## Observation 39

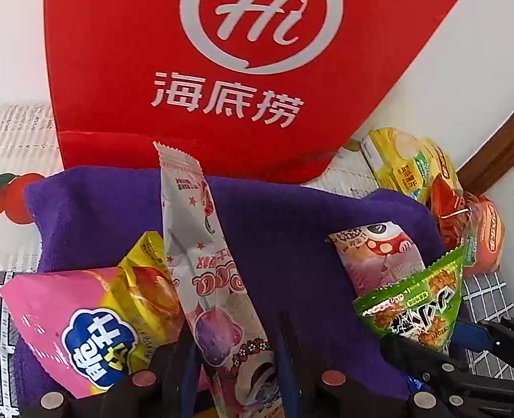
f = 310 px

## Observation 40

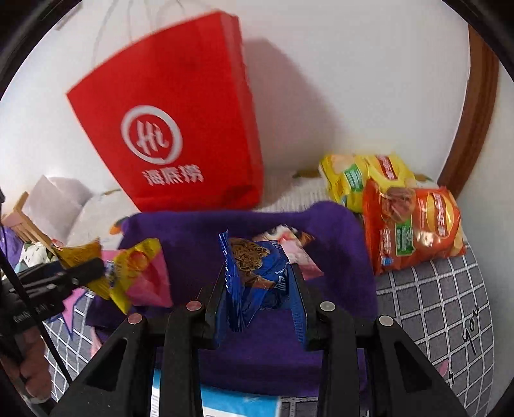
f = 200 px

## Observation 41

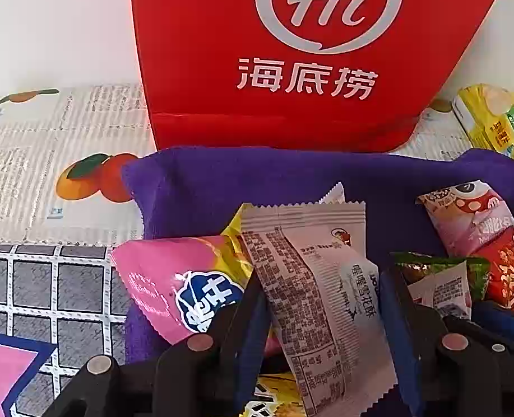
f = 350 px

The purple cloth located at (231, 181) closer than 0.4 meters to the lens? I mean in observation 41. Yes
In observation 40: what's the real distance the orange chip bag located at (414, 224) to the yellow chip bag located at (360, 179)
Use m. 0.10 meters
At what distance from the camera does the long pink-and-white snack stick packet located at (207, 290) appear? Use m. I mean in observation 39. 0.10 meters
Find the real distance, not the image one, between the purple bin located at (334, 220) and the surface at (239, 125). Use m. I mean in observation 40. 0.16 meters
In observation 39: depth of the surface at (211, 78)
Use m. 0.17 meters
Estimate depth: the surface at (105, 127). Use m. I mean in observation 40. 0.17 meters
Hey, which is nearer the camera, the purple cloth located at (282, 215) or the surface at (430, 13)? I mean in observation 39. The surface at (430, 13)
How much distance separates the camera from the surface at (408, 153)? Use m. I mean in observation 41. 0.32 meters
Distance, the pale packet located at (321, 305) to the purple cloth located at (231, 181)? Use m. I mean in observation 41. 0.15 meters
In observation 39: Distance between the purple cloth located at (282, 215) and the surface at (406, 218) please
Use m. 0.14 meters
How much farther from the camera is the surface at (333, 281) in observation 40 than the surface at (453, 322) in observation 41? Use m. 0.04 meters
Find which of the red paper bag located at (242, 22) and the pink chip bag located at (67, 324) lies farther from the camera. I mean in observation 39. The red paper bag
